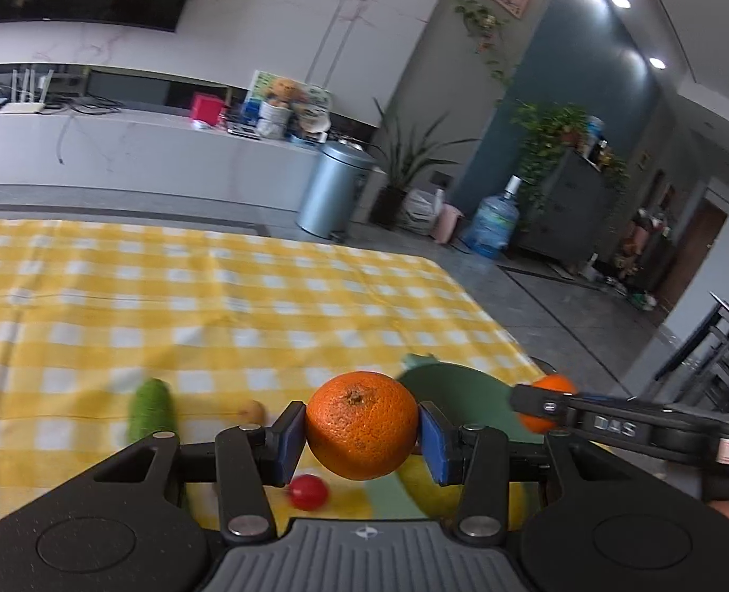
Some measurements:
Range to pixel 571,203? Measure in meters. Leave out the unit.
Answer: 2.75
How much greater is the camera distance to pixel 573,266 than to pixel 334,41? Measure in meters. Leave out the unit.
Answer: 1.73
ok so pixel 455,65 and pixel 114,160, which one is further away from the camera in this shot
Answer: pixel 455,65
Ranking pixel 628,102 and pixel 653,446 by distance from the camera, which comes out farther?
Answer: pixel 628,102
